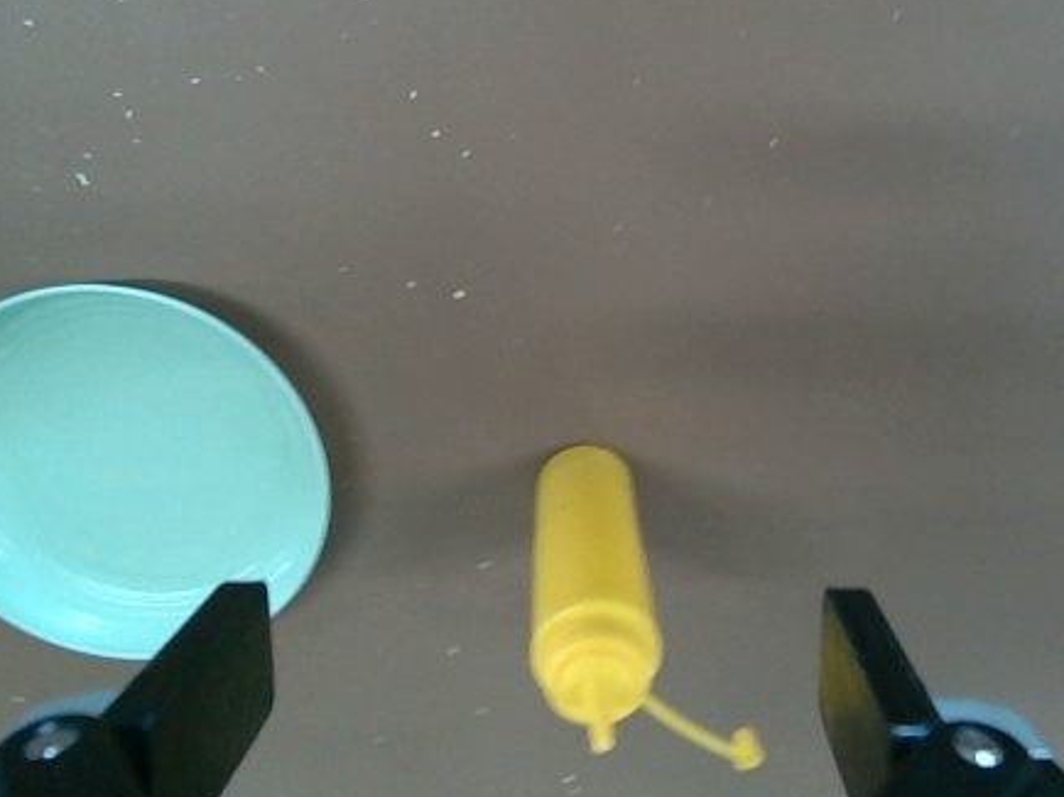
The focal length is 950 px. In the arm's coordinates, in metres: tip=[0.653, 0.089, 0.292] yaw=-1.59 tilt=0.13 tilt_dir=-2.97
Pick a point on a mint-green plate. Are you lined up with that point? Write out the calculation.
Mint-green plate: pixel (109, 457)
Spot straight below the gripper: (573, 241)
Gap right in the picture: about -0.232 m
Gap up in the picture: about -0.105 m
Picture right, in the arm's axes = (cos(yaw), sin(yaw)) = (cos(-1.59), sin(-1.59)) = (-0.019, -1.000)
Picture up, in the arm's axes = (-sin(yaw), cos(yaw)) = (1.000, -0.019)
Move = gap right * picture right + gap up * picture up = -0.232 * (-0.019, -1.000) + (-0.105) * (1.000, -0.019) = (-0.101, 0.234) m
Goal = tip + move = (0.653, 0.089) + (-0.101, 0.234) = (0.552, 0.323) m
Distance to move = sqrt((-0.101)^2 + 0.234^2) = 0.255 m
Lined up (within 0.02 m)? 0.255 >= 0.02, so no
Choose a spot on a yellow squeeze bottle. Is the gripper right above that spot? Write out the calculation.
Yellow squeeze bottle: pixel (594, 614)
Spot straight below the gripper: (573, 241)
Gap right in the picture: about 0.006 m
Gap up in the picture: about -0.114 m
Picture right, in the arm's axes = (cos(yaw), sin(yaw)) = (cos(-1.59), sin(-1.59)) = (-0.019, -1.000)
Picture up, in the arm's axes = (-sin(yaw), cos(yaw)) = (1.000, -0.019)
Move = gap right * picture right + gap up * picture up = 0.006 * (-0.019, -1.000) + (-0.114) * (1.000, -0.019) = (-0.114, -0.004) m
Goal = tip + move = (0.653, 0.089) + (-0.114, -0.004) = (0.539, 0.085) m
Distance to move = sqrt((-0.114)^2 + (-0.004)^2) = 0.114 m
Lined up (within 0.02 m)? 0.114 >= 0.02, so no
